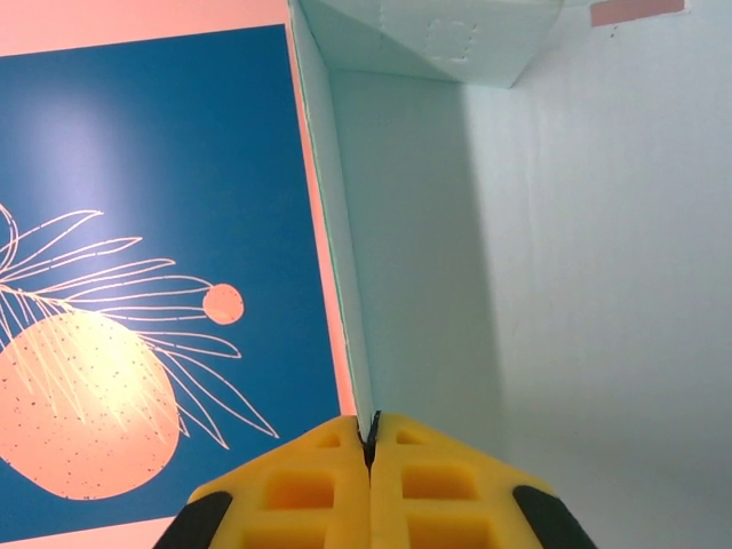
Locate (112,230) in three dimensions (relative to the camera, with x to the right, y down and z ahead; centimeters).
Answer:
(-22.0, -3.8, 38.7)

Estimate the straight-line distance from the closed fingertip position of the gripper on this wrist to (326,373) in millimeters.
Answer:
324

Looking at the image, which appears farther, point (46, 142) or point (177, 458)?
point (177, 458)

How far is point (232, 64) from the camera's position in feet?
1.238

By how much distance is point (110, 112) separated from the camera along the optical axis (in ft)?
1.233

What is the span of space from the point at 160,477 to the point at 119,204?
25.1 centimetres

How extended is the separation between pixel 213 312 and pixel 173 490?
0.173 m

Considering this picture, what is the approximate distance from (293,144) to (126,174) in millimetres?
145

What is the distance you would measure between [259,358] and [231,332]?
3.4cm

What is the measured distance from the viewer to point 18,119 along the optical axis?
14.65 inches

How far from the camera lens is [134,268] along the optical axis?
0.392m

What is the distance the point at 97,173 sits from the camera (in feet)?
1.250

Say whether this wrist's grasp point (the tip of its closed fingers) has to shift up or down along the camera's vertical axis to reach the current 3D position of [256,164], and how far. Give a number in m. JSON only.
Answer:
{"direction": "up", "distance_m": 0.129}

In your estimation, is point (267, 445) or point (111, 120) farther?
point (267, 445)

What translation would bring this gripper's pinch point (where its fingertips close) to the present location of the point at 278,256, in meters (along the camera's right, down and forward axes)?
(-0.079, -0.050, 0.303)

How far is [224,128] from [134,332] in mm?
196

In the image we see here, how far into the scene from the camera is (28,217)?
1.251 feet

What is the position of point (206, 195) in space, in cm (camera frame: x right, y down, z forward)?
(-13.9, -6.8, 38.8)

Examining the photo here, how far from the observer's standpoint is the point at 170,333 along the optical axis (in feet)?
1.311

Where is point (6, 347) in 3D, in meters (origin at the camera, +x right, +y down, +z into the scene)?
(-0.317, 0.065, 0.392)

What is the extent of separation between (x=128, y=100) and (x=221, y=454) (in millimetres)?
323

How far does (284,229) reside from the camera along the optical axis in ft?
1.295

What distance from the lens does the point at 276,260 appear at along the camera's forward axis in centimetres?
39.7
